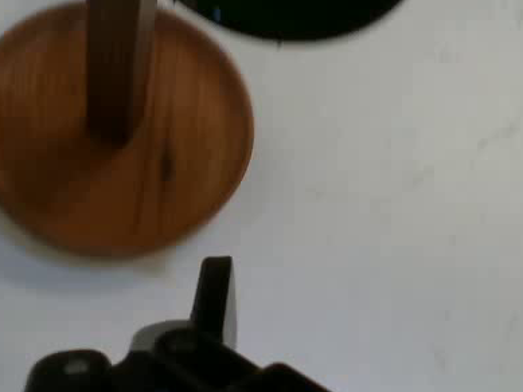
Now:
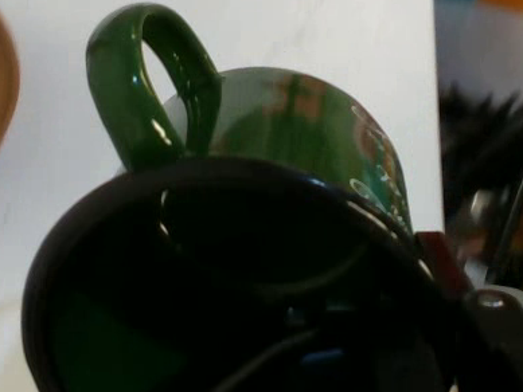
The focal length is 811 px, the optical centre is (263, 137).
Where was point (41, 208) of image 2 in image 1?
[257, 264]
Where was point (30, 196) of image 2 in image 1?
[248, 251]
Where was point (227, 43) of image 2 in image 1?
[439, 130]
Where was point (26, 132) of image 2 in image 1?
[249, 190]
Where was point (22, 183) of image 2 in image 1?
[242, 237]
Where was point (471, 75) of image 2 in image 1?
out of view
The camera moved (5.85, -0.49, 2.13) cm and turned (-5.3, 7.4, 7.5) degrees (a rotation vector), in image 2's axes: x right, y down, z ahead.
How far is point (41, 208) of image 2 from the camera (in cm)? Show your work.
Match in image 1: (257, 264)
Lens distortion: small
Without the rotation = (257, 264) rotated by (5.3, -7.4, -7.5) degrees = (164, 195)
Disparity in x = 164 - 41 = 123 px
Pixels from centre = 164 - 263 = -99 px
Depth = (focal length · move right - pixels from centre · move ahead) / disparity = (811 · 5.85 - (-99) · 2.13) / 123 = (4744.35 - (-210.87)) / 123 = 4955.22 / 123 = 40.3 cm
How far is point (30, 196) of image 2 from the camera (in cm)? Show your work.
Match in image 1: (248, 251)
Lens distortion: small
Without the rotation = (248, 251) rotated by (5.3, -7.4, -7.5) degrees = (153, 184)
Disparity in x = 153 - 30 = 123 px
Pixels from centre = 153 - 263 = -110 px
Depth = (focal length · move right - pixels from centre · move ahead) / disparity = (811 · 5.85 - (-110) · 2.13) / 123 = (4744.35 - (-234.3)) / 123 = 4978.65 / 123 = 40.5 cm
